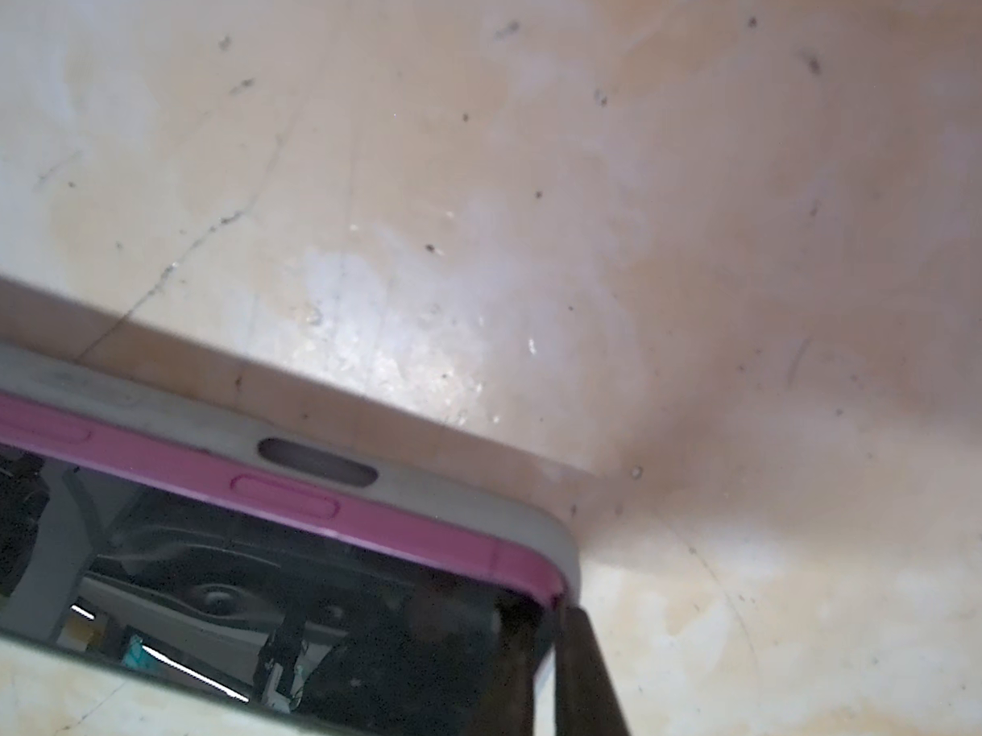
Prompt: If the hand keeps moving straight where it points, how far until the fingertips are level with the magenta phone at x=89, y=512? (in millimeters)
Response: 10 mm

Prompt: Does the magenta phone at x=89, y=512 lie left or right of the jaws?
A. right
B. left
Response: B

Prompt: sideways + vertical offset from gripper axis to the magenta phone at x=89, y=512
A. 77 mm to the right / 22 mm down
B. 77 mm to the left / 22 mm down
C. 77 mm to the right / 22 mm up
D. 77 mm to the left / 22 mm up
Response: D

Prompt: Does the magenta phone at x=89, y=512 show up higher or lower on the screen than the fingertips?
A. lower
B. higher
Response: B

